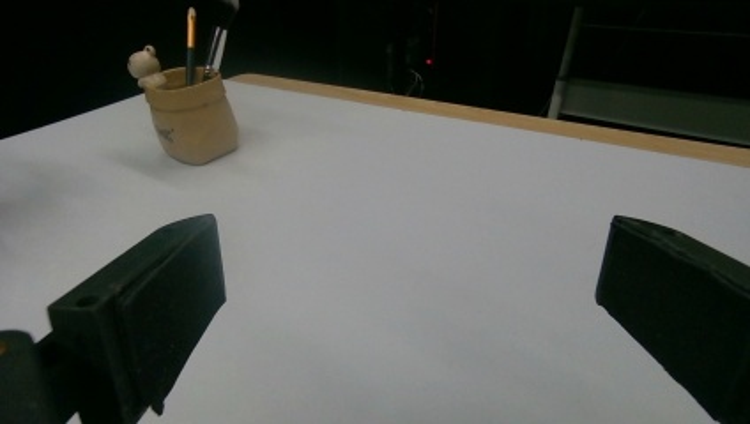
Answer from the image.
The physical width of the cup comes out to 7 cm.
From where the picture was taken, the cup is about 35 cm away.
